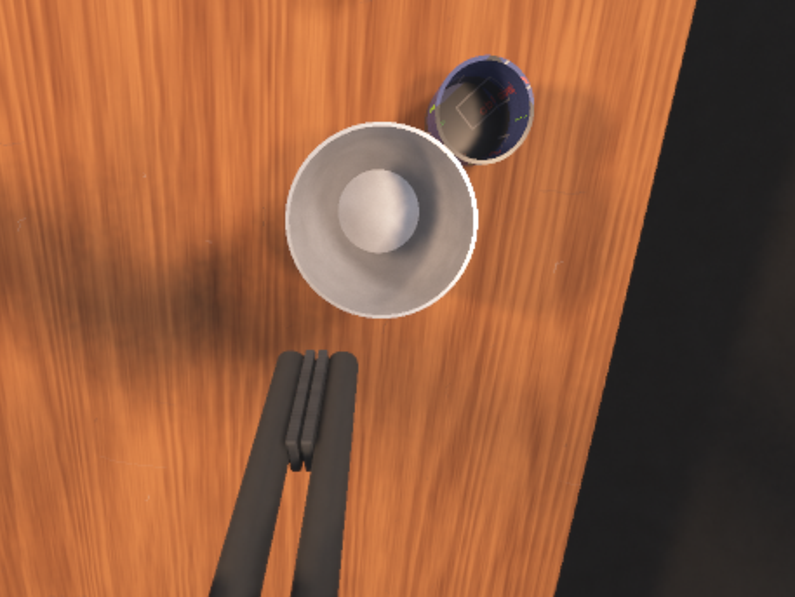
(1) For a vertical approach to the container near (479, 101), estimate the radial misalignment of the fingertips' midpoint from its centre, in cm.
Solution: 11
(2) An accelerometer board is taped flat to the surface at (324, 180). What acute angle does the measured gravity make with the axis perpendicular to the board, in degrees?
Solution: 79
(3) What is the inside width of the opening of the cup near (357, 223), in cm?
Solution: 9
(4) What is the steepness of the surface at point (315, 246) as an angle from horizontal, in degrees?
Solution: 82
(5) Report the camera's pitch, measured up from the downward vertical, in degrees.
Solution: 14
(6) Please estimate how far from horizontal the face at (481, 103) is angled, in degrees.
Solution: 0
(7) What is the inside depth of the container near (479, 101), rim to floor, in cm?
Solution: 6
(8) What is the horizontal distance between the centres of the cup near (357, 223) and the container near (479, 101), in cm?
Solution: 8
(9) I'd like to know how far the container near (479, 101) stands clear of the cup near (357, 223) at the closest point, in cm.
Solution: 1
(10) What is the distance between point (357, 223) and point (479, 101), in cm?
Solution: 11
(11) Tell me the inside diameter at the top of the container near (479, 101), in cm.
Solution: 5
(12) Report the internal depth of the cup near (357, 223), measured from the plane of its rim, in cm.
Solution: 10
